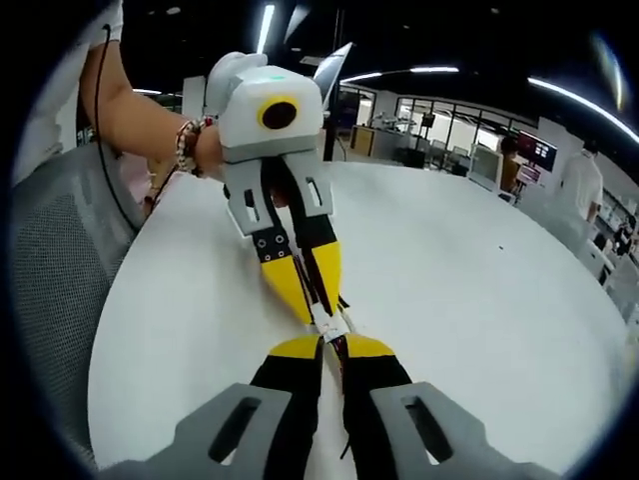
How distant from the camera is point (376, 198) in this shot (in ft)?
1.332

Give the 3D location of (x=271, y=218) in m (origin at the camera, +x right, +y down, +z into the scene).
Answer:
(-0.038, -0.017, 0.141)

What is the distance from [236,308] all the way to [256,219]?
0.080m

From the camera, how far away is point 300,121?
12.3cm

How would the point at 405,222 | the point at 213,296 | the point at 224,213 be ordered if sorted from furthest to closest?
the point at 405,222
the point at 224,213
the point at 213,296

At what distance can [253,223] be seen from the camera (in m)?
0.136

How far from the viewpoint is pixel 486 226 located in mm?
385

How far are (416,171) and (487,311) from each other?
669mm

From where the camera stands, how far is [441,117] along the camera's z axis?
4.369 m

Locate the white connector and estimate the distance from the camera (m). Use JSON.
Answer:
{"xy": [332, 326], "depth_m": 0.132}

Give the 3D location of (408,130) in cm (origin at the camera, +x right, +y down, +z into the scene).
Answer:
(207.8, -286.8, 451.0)

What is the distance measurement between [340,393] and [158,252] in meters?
0.248

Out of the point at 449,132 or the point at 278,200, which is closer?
the point at 278,200

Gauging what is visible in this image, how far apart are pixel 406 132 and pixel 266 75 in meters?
5.527

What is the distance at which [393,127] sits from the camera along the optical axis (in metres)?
4.531

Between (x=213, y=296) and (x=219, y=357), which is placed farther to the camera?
(x=213, y=296)

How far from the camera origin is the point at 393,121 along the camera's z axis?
4477 mm

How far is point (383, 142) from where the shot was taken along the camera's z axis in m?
4.296
